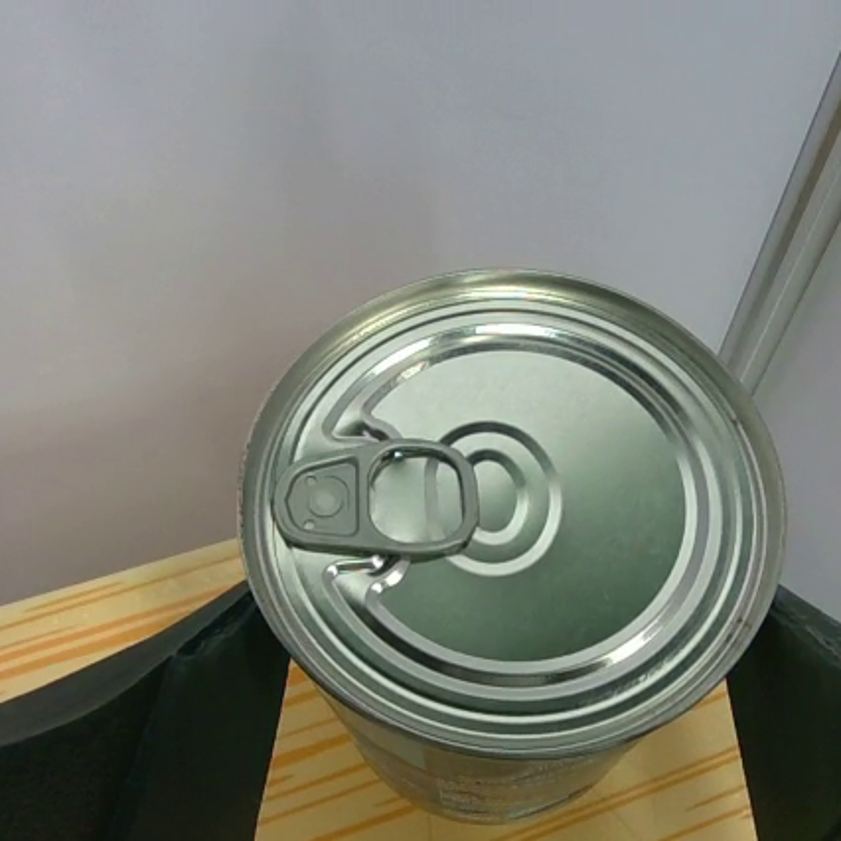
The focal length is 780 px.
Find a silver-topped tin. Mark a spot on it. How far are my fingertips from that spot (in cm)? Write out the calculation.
Where the fingertips would meet: at (509, 579), depth: about 14.9 cm
Silver-topped tin: at (516, 508), depth: about 11.0 cm
Ahead = object depth - fingertip depth = 11.0 - 14.9 = -3.9 cm
Right of the fingertips: about 0.1 cm
Down from the fingertips: about -1.5 cm
Distance = sqrt(ahead^2 + right^2 + down^2) = sqrt((-3.9)^2 + 0.1^2 + (-1.5)^2) = 4.2 cm
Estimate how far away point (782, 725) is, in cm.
11.1
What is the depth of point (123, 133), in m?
0.258
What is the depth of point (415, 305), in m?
0.119
